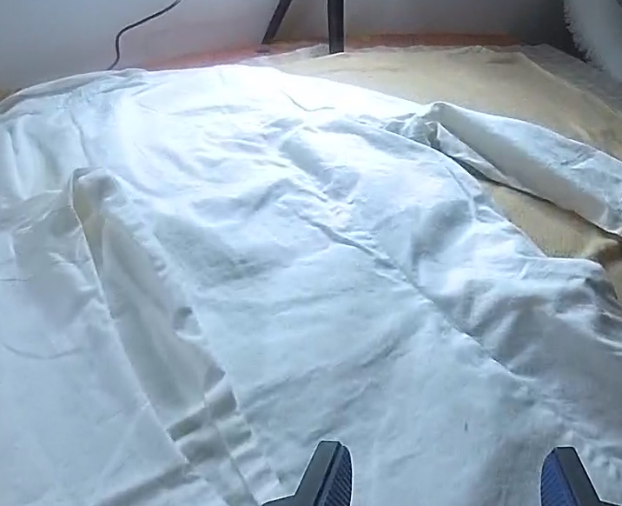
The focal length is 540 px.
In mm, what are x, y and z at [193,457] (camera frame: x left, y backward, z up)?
(49, -194, -77)

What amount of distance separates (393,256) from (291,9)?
45.7cm

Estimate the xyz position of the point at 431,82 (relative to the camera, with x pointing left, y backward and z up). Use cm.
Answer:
(-12.0, -53.5, 18.3)

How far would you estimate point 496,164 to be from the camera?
0.378m

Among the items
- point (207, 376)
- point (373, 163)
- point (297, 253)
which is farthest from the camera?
point (373, 163)

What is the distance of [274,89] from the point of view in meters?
0.463

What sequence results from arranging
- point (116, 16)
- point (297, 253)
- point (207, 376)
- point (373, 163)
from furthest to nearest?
point (116, 16) → point (373, 163) → point (297, 253) → point (207, 376)

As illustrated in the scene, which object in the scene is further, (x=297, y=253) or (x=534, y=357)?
(x=297, y=253)

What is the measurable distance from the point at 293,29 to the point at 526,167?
40.1 centimetres

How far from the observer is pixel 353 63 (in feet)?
1.822

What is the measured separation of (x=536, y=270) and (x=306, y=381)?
0.465 feet

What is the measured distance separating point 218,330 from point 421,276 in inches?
4.30

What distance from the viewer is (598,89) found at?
2.018 feet

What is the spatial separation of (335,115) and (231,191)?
126mm

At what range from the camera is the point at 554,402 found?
21.7 centimetres

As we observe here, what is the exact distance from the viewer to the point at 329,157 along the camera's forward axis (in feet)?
1.172

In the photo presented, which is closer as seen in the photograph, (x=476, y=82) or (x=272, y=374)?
(x=272, y=374)

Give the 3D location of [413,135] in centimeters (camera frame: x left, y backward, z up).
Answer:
(-7.4, -38.4, 8.8)

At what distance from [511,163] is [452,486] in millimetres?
262

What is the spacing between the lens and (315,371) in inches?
8.95

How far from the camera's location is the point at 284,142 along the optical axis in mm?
385

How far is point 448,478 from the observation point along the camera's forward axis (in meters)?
0.186

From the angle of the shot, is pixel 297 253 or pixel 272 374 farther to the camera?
pixel 297 253
